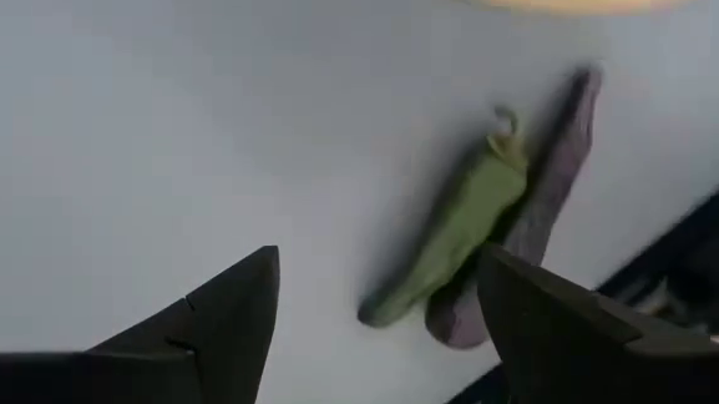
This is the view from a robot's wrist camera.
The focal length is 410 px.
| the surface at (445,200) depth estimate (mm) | 225 |
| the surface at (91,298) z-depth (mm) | 253 |
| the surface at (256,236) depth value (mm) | 234 |
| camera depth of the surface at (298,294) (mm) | 249 |
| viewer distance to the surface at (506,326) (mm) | 98 |
